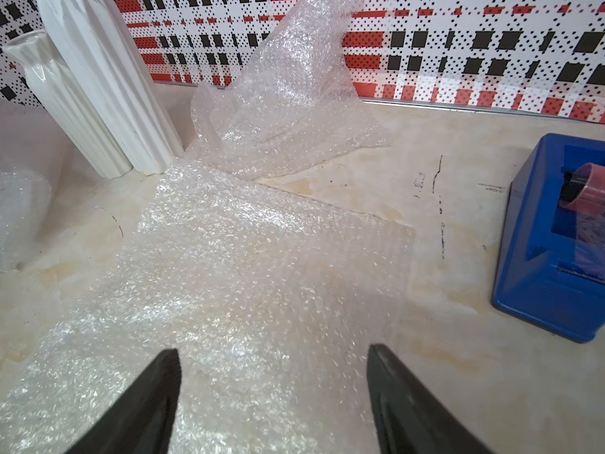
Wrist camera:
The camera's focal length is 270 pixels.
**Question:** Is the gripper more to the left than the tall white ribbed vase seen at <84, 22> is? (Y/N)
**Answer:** N

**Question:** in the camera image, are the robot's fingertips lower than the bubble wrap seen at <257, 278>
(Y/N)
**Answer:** Y

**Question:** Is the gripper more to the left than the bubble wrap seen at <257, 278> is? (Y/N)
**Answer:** N

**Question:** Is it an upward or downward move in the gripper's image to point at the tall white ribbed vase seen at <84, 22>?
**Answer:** up

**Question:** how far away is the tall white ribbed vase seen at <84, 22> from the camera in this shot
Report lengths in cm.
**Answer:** approx. 28.1cm

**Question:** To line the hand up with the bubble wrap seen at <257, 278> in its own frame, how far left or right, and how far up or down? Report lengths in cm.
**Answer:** left: 1.5cm, down: 9.6cm

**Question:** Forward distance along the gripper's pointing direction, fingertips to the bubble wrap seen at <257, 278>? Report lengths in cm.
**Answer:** approx. 16.6cm

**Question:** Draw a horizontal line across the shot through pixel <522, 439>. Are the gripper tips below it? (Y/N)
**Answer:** N

